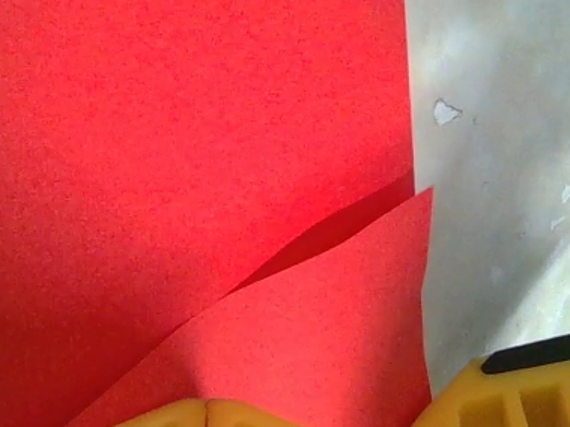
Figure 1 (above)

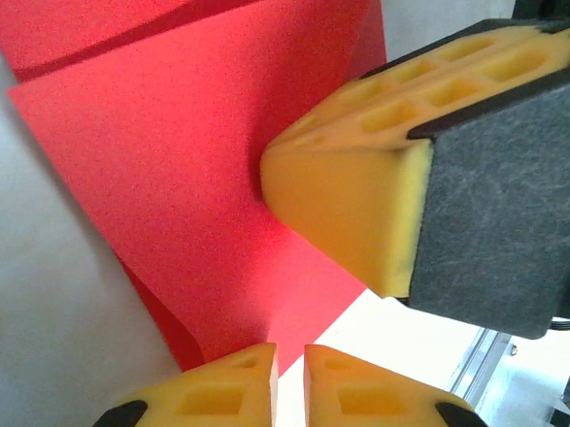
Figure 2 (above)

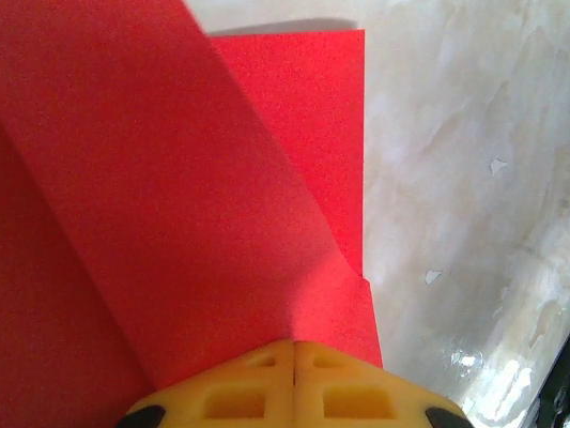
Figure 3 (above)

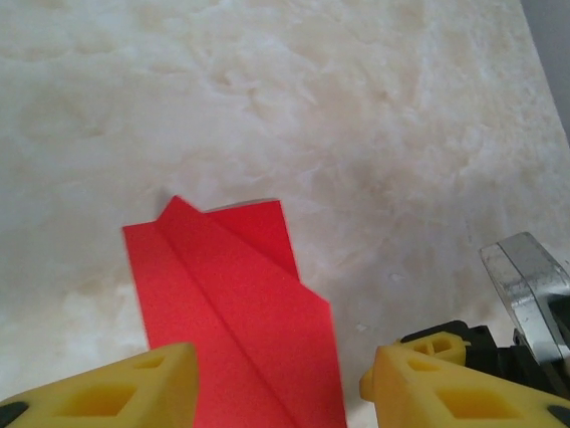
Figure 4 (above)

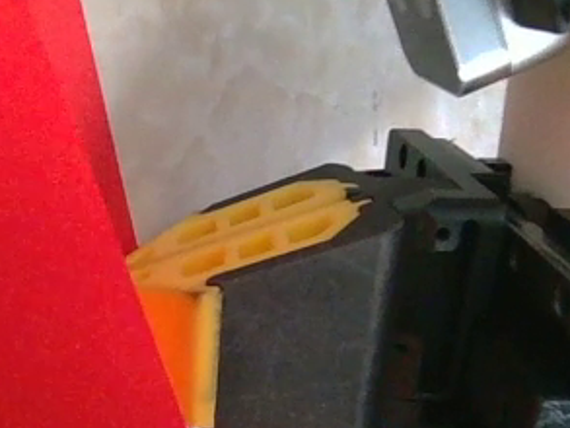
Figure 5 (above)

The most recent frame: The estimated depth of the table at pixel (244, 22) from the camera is 231 millimeters.
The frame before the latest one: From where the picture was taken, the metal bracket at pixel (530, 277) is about 151 millimeters away.
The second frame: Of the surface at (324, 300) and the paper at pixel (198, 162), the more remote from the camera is the surface at (324, 300).
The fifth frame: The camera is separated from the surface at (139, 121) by 191 millimeters.
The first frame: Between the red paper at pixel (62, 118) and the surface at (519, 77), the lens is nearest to the red paper at pixel (62, 118).
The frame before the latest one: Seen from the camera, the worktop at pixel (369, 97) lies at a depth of 326 millimeters.
